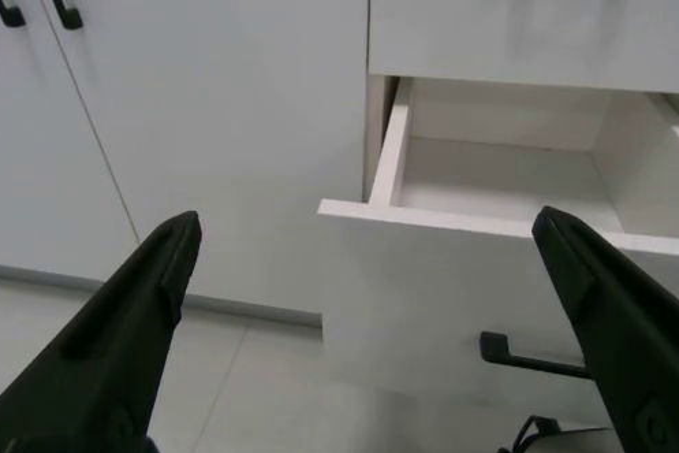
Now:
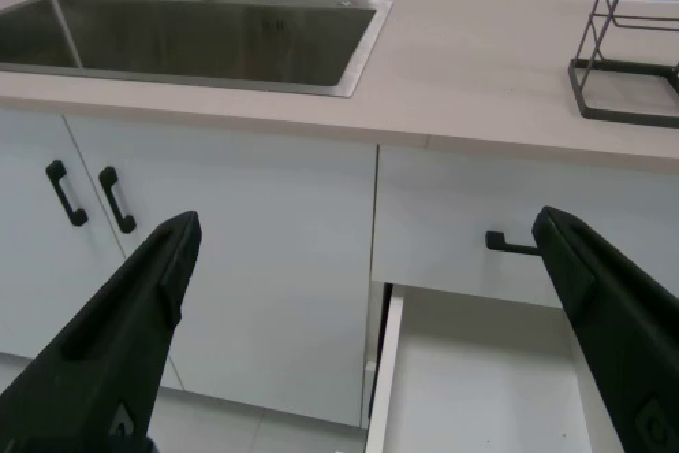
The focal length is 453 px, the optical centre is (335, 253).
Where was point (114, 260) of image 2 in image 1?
[62, 88]
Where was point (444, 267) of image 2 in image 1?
[456, 40]
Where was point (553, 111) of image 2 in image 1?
out of view
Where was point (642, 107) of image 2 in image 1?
out of view
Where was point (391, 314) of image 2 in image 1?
[392, 119]
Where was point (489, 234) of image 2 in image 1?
out of view
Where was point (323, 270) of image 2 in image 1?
[307, 66]
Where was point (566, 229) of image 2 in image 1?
on the gripper
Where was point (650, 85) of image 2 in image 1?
out of view
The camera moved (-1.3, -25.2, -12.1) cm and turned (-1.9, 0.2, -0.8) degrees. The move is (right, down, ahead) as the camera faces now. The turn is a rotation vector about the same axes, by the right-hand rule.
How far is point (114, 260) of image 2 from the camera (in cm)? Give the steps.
Match in image 1: (62, 88)
Lens distortion: small
Without the rotation = (62, 88) rotated by (1.9, -0.2, 0.8) degrees = (59, 67)
Shift in y = 67 − 260 = -193 px
Pixels from centre = 67 − 253 = -186 px
Depth = (focal length × move down − pixels from centre × move ahead) ÷ shift = (453 × (-25.2) − (-186) × (-12.1)) ÷ (-193) = (-11415.6 − 2250.6) ÷ (-193) = -13666.2 ÷ (-193) = 70.8 cm
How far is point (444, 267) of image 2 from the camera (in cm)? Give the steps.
Match in image 1: (456, 40)
Lens distortion: small
Without the rotation = (456, 40) rotated by (1.9, -0.2, 0.8) degrees = (459, 23)
Shift in y = 23 − 267 = -244 px
Pixels from centre = 23 − 253 = -230 px
Depth = (focal length × move down − pixels from centre × move ahead) ÷ shift = (453 × (-25.2) − (-230) × (-12.1)) ÷ (-244) = (-11415.6 − 2783) ÷ (-244) = -14198.6 ÷ (-244) = 58.2 cm
